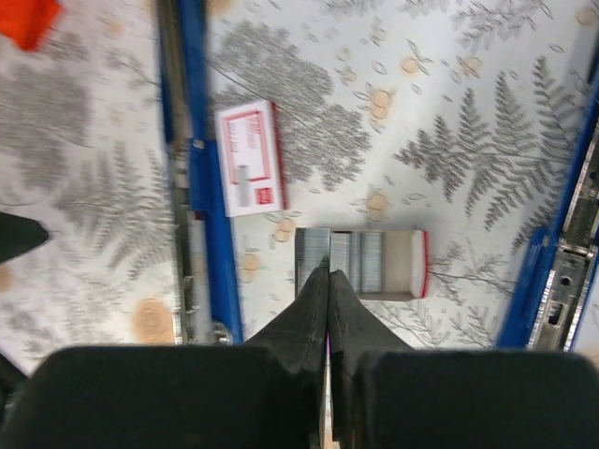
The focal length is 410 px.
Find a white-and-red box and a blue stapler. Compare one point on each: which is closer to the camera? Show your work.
White-and-red box: at (252, 161), depth ≈ 25.2 cm
Blue stapler: at (565, 253), depth ≈ 18.0 cm
Comparison: 18.0 < 25.2
Closer to the camera: blue stapler
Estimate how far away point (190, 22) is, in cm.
25.4
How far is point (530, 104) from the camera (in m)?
0.208
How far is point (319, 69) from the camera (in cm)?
24.7
